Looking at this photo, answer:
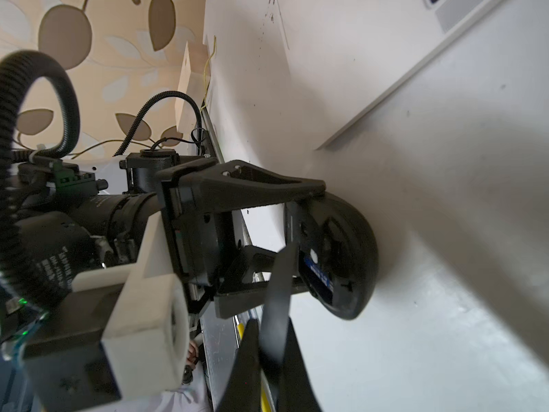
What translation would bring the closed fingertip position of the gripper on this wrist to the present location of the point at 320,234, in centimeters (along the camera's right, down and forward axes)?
(3.1, -3.5, 3.5)

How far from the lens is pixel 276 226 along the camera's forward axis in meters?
0.239

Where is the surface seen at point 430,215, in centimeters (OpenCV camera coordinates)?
(6.7, 0.4, 10.5)

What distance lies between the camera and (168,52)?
1.803 ft

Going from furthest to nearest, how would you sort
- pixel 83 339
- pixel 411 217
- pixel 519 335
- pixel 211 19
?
1. pixel 211 19
2. pixel 411 217
3. pixel 519 335
4. pixel 83 339

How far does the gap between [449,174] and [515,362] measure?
65mm

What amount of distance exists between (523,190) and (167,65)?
687 millimetres

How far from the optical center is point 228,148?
363 mm

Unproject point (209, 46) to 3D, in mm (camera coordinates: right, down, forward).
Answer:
(-127, -289, 439)

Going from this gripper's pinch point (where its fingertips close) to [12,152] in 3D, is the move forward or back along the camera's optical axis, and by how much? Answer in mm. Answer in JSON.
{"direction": "back", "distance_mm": 30}

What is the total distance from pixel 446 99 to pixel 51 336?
0.157m

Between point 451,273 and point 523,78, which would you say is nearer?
point 523,78

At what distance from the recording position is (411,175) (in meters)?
0.110

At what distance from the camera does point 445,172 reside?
0.321 feet

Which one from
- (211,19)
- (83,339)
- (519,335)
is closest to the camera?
(83,339)

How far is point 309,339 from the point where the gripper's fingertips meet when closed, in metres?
0.119

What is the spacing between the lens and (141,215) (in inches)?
6.57

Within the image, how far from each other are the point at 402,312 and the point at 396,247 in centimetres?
3.1

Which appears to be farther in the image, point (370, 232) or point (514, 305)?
point (370, 232)

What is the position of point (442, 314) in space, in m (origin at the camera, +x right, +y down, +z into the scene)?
(0.072, 0.044, 0.105)

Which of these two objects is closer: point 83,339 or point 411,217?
point 83,339

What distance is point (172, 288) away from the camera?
0.270 ft

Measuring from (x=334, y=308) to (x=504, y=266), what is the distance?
7.3 cm

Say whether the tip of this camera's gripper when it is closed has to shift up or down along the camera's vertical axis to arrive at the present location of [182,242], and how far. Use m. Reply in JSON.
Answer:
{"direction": "up", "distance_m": 0.028}

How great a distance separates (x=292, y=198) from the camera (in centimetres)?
14.0

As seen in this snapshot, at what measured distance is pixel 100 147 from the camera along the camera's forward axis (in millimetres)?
641

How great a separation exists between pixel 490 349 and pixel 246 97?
280mm
